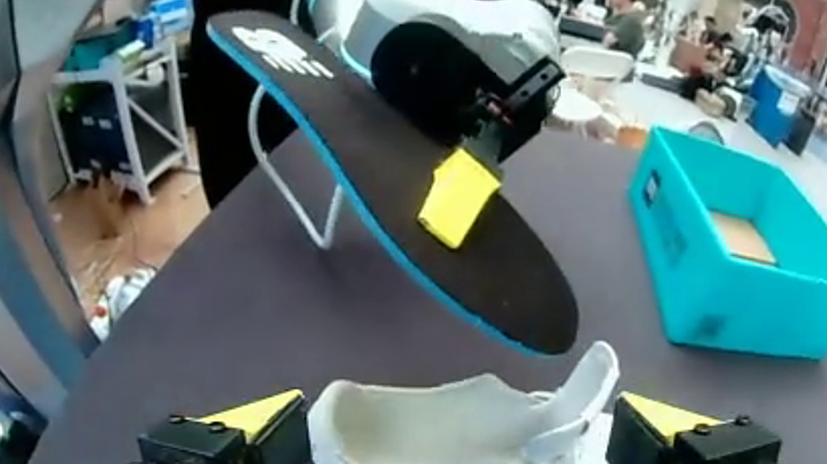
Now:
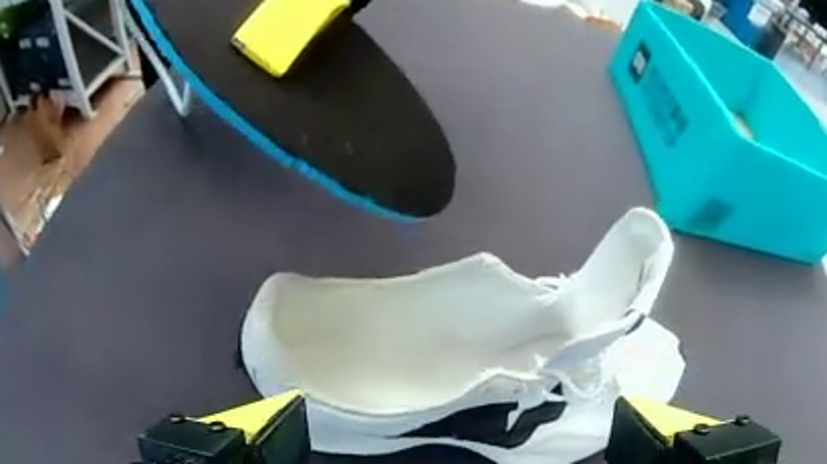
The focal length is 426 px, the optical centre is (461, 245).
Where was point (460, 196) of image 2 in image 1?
hidden
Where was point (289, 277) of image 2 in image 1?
[347, 384]
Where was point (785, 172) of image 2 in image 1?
[775, 282]
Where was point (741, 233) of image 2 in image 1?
[740, 339]
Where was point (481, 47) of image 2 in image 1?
[511, 179]
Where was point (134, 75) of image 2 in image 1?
[192, 170]
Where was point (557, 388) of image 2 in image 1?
out of view
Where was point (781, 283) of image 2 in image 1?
[784, 381]
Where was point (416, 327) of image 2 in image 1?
[437, 426]
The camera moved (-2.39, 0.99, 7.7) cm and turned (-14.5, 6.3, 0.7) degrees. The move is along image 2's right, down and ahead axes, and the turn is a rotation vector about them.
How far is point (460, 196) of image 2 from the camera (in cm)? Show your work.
Same point in image 1: hidden, so can't triangulate
Depth by eye: about 39.3 cm
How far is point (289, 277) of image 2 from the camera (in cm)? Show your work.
Same point in image 1: (347, 384)
Lens distortion: too large to triangulate
Depth by eye: about 18.0 cm
